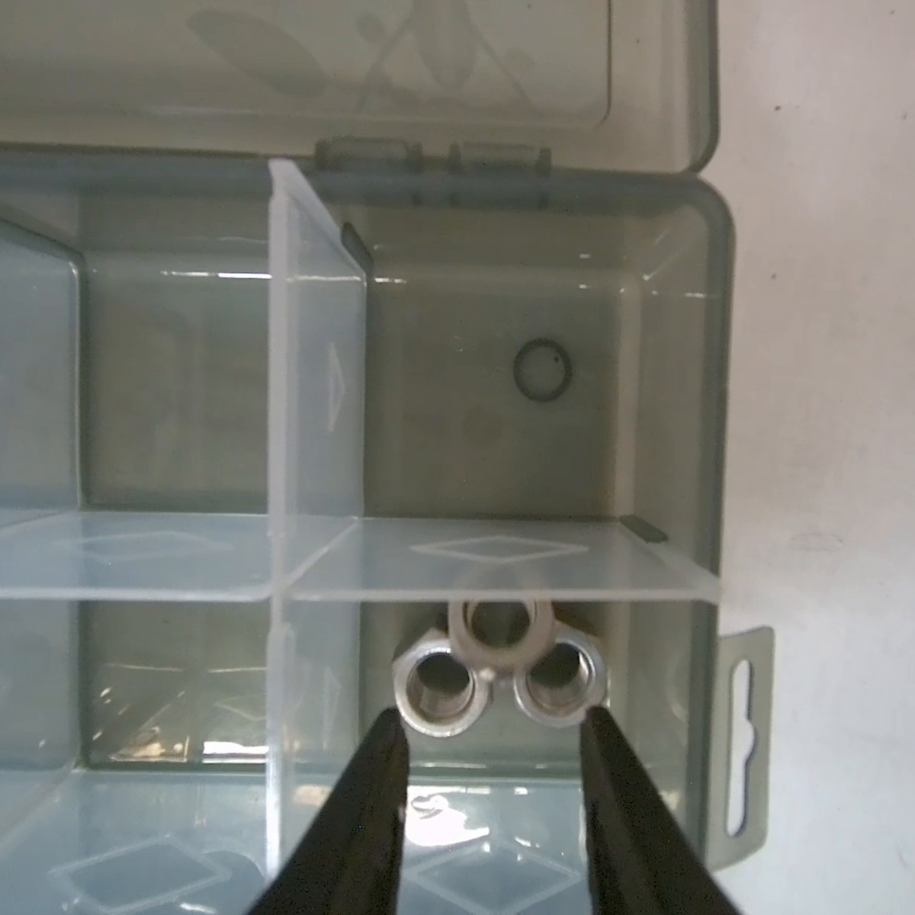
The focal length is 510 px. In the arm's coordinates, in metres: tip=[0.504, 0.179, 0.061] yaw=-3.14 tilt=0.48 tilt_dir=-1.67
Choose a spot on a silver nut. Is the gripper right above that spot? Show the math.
Silver nut: pixel (444, 697)
Going straight down, the gripper lands at: (480, 680)
Gap right in the image: about -0.009 m
Gap up in the image: about -0.008 m
Image right, in the arm's axes = (cos(yaw), sin(yaw)) = (cos(-3.14), sin(-3.14)) = (-1.000, -0.002)
Image up, in the arm's axes = (-sin(yaw), cos(yaw)) = (0.002, -1.000)
Move = gap right * image right + gap up * image up = -0.009 * (-1.000, -0.002) + (-0.008) * (0.002, -1.000) = (0.009, 0.008) m
Goal = tip + move = (0.504, 0.179) + (0.009, 0.008) = (0.513, 0.187) m
Distance to move = sqrt(0.009^2 + 0.008^2) = 0.012 m
Lined up (within 0.02 m)? 0.012 < 0.02, so yes
